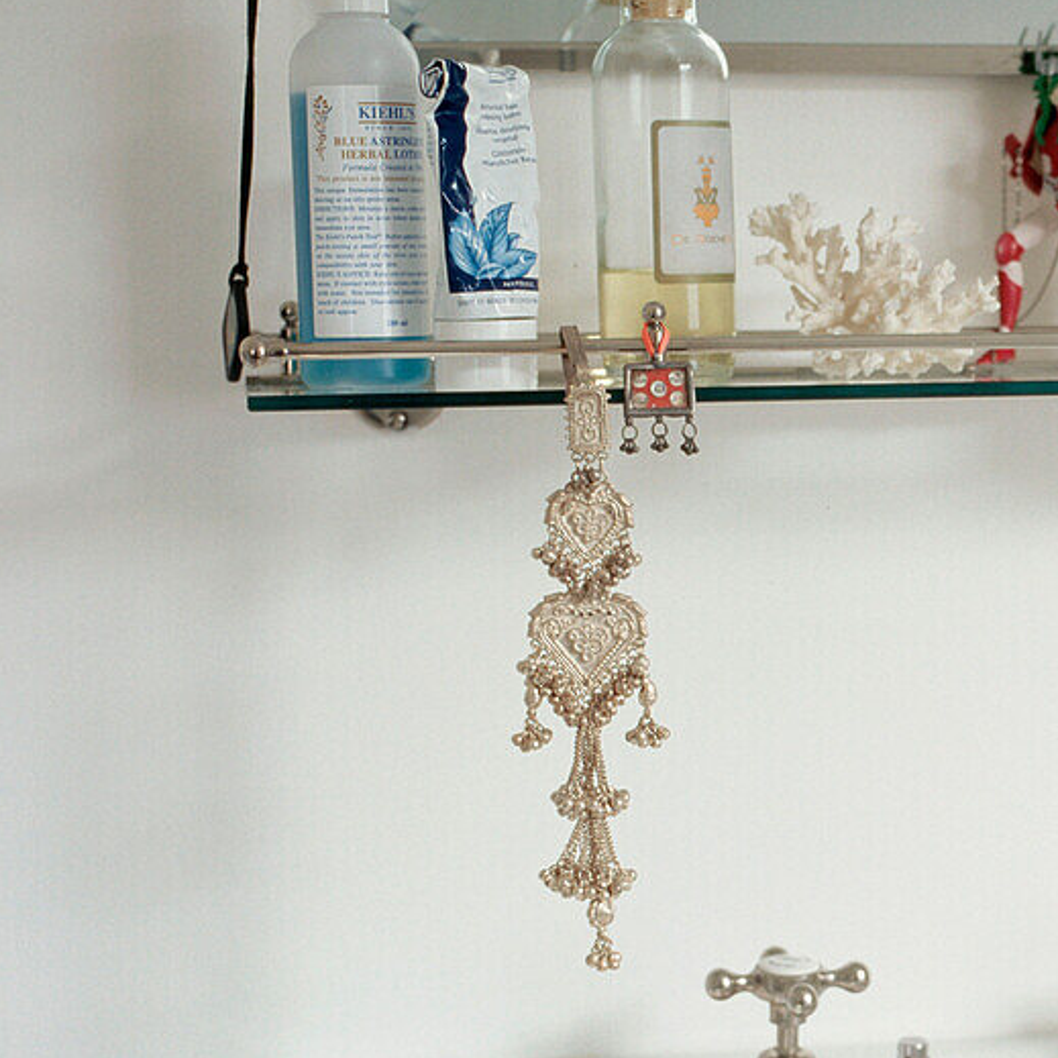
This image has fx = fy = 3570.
Operator: Find the distance between the decorative tassel pendant at (588,659) and the camera.
Robot: 1.4 m
Operator: Please tell me the depth of the white coral piece at (867,290) as seen from the camera.
Robot: 1.4 m
Operator: What's the depth to the glass bottle with cork at (663,155)?
Robot: 1.4 m
